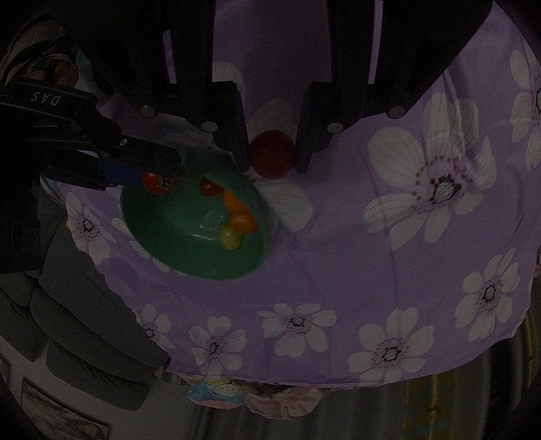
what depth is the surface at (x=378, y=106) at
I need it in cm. 6.6
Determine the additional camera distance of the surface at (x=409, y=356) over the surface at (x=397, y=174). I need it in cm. 14.3
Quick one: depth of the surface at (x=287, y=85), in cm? 17.9
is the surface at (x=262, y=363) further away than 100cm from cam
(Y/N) N.
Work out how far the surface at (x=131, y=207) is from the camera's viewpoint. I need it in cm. 24.6
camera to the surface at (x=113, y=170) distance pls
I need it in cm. 11.8
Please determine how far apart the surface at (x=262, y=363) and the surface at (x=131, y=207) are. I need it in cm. 59.2
